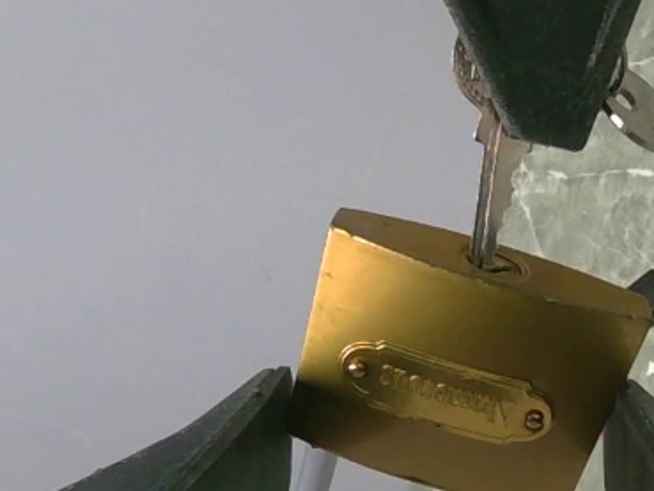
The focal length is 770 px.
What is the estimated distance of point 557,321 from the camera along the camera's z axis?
0.123 metres

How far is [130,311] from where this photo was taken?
2.309ft

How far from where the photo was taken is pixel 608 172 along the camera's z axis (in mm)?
632

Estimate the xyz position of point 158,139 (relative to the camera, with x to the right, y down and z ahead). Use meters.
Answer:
(-0.132, -0.086, 0.678)

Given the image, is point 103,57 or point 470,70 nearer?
point 470,70

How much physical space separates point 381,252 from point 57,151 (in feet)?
1.901

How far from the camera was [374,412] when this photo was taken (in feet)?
0.451

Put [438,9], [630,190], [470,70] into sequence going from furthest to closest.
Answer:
[438,9] > [630,190] > [470,70]

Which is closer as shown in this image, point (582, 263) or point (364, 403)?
point (364, 403)

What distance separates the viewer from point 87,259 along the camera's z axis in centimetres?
68.5

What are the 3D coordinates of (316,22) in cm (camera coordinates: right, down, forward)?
(-0.5, -19.2, 69.1)

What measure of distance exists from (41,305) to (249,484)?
0.617 m

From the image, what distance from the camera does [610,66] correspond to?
114mm

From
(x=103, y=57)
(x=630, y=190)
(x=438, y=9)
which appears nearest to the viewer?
(x=630, y=190)

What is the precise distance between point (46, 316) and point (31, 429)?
102mm

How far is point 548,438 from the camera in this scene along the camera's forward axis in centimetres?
13.0

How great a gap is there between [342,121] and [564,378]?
607 mm

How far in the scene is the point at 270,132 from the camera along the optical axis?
702 mm

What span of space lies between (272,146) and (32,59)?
18.9 centimetres

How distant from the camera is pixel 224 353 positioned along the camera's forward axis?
28.97 inches

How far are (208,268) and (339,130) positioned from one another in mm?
170

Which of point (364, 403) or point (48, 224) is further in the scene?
point (48, 224)

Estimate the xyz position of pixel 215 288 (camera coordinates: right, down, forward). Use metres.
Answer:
(-0.095, 0.039, 0.720)
